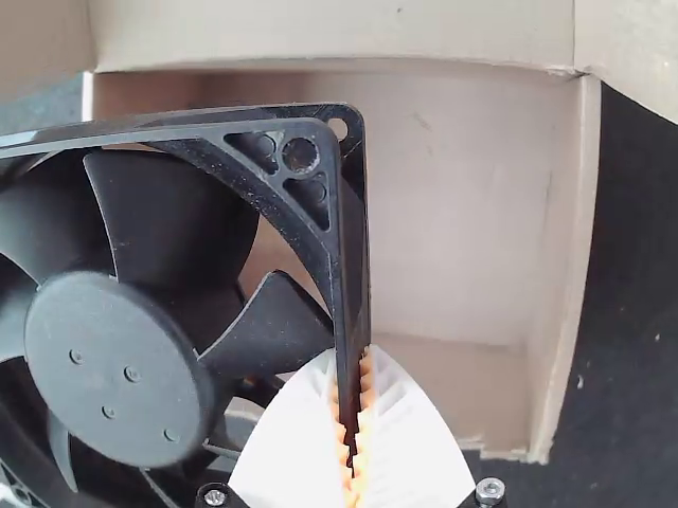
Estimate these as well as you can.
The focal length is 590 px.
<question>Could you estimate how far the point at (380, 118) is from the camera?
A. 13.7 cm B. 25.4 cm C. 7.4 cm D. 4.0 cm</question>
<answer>B.</answer>
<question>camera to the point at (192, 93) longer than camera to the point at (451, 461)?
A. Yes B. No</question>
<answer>A.</answer>
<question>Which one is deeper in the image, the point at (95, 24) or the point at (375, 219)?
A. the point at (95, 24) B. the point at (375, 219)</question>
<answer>B.</answer>
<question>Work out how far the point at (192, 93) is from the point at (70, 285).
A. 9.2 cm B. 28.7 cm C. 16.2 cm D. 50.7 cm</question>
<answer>C.</answer>
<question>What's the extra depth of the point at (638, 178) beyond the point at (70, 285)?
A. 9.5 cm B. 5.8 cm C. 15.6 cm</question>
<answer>A.</answer>
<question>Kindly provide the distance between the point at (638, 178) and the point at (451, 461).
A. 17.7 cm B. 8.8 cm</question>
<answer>A.</answer>
